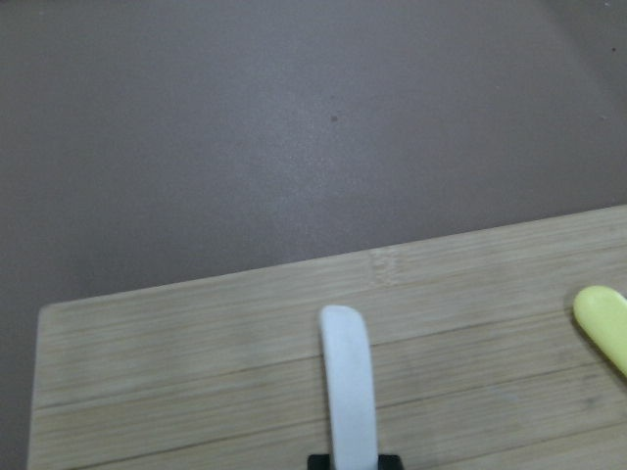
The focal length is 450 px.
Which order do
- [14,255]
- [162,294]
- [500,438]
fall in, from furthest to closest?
1. [14,255]
2. [162,294]
3. [500,438]

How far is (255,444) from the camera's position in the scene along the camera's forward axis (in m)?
0.161

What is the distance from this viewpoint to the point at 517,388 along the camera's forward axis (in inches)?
6.74

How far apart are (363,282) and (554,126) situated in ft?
0.498

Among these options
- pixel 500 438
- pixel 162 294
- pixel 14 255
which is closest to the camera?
pixel 500 438

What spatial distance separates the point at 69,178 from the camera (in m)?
0.231

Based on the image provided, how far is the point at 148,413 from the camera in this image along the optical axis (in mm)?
165

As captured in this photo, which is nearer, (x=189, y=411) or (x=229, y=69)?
(x=189, y=411)

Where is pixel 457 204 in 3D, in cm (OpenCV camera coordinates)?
(7.2, -1.5, 22.8)

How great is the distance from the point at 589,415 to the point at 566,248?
6.9 centimetres

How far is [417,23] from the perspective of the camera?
288 mm

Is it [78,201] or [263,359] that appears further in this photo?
[78,201]

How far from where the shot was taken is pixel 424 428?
16.4 centimetres

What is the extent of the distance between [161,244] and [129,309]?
4.1cm

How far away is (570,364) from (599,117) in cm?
15.5

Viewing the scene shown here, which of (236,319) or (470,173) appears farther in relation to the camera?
(470,173)

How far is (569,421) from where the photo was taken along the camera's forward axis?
0.166m

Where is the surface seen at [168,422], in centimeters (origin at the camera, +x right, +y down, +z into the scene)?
(-5.3, 6.8, 16.4)

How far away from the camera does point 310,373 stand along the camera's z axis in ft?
0.566

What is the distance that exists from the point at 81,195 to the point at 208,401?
0.127 m

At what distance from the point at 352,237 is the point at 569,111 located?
15.1 cm

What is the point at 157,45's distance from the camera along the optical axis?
275 millimetres

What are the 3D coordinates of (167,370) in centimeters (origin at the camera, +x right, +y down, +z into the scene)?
(-5.6, 5.2, 17.2)
